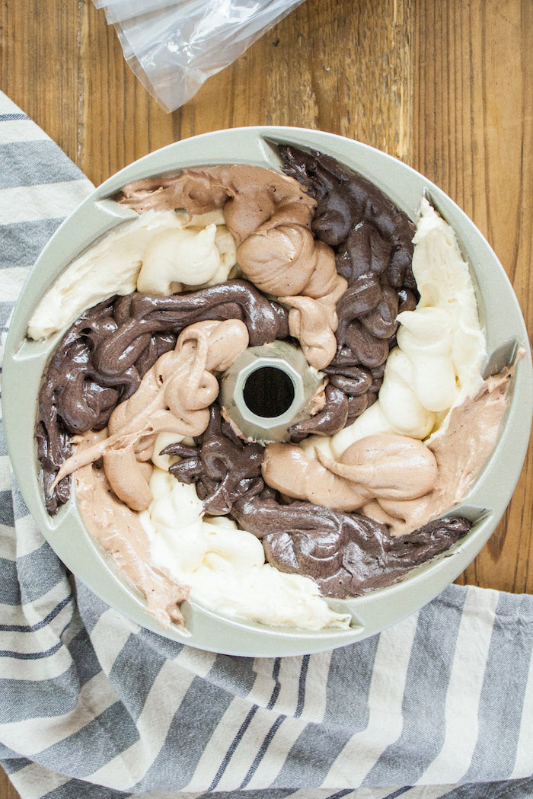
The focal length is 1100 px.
The z-distance from the camera to the pan center tube at (269, 391) is 23.5 in.
In reality, the piped batter swirl at (240, 303) is 8.9 in wide.
The true width of the tan swirled batter at (263, 241) is 1.9 in.
The pan center tube at (269, 391) is approximately 1.9 in in width.
